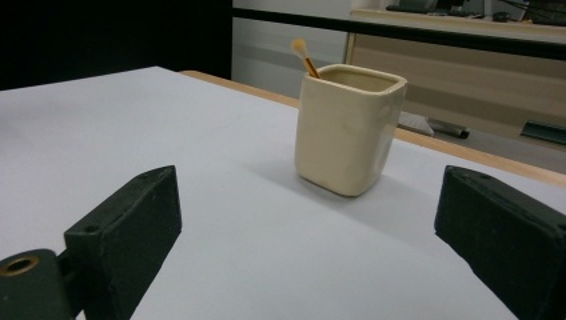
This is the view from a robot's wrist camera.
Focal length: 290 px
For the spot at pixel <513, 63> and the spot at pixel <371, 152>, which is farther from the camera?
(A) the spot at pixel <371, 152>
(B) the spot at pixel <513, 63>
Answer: (B)
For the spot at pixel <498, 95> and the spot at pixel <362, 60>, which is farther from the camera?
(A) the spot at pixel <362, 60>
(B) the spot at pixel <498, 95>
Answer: (A)
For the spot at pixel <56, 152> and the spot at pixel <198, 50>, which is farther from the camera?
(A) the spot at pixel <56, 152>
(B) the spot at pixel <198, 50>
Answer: (B)
